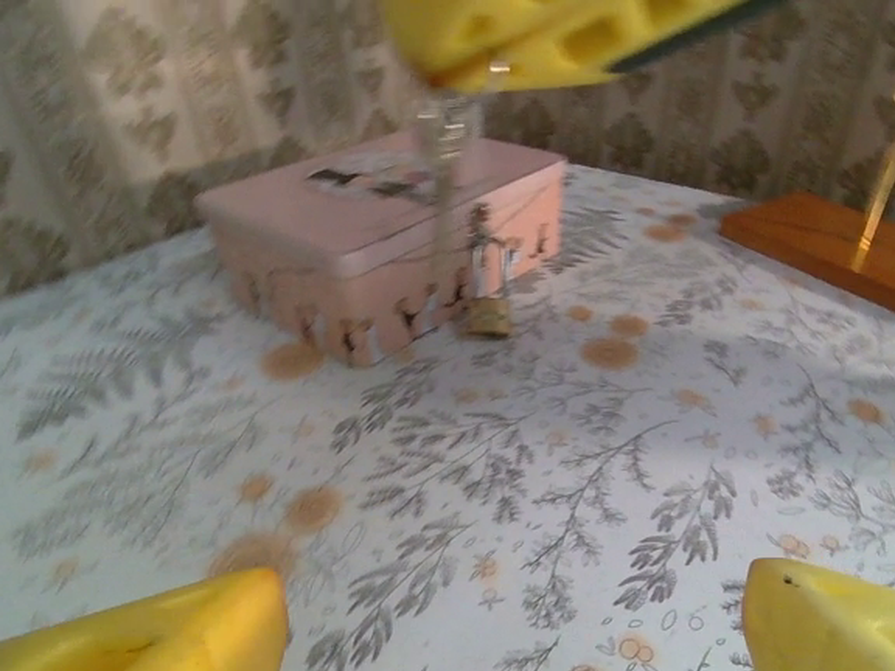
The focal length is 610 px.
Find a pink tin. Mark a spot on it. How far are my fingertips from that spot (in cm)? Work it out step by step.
Where the fingertips would meet: at (514, 595), depth ≈ 9.4 cm
Pink tin: at (322, 239), depth ≈ 37.9 cm
Ahead = object depth - fingertip depth = 37.9 - 9.4 = 28.5 cm
Right of the fingertips ≈ -11.5 cm
Down from the fingertips ≈ -11.8 cm
Distance = sqrt(ahead^2 + right^2 + down^2) = sqrt(28.5^2 + (-11.5)^2 + (-11.8)^2) = 32.9 cm
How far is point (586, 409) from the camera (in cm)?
37.5
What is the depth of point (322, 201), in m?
0.432
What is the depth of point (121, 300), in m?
0.492
